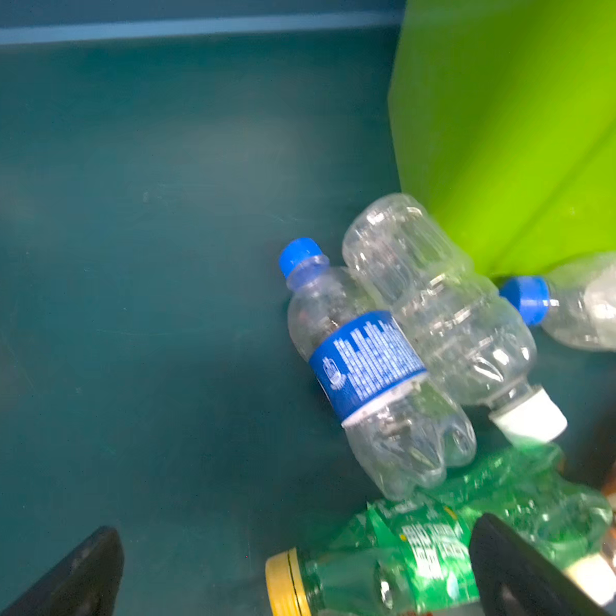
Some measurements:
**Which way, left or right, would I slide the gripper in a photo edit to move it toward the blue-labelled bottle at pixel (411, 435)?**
Right.

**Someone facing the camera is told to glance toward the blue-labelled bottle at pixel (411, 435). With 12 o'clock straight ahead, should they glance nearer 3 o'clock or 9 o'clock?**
9 o'clock.

